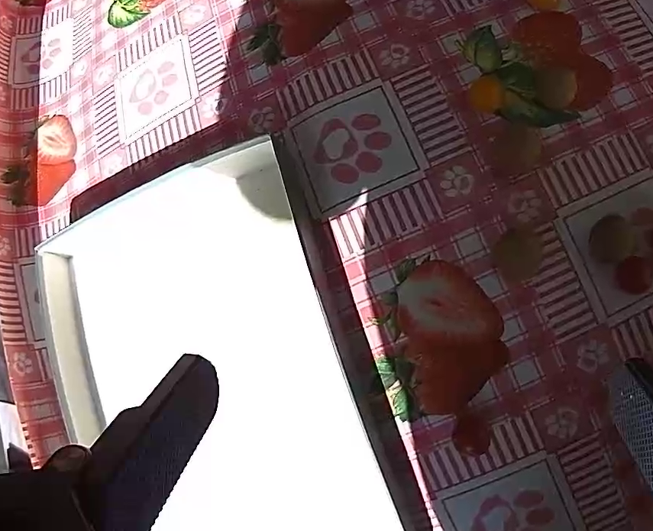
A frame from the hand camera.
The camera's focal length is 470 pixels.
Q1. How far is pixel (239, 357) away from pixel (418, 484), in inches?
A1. About 5.0 inches apart.

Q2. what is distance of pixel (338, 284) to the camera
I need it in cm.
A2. About 27.1 centimetres.

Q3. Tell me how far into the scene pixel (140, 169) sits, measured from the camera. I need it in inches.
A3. Depth: 12.8 inches.

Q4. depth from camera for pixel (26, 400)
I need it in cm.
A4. Maybe 28.8 centimetres.

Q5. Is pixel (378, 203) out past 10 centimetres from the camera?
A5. yes

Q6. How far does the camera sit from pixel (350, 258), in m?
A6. It's roughly 0.270 metres from the lens.

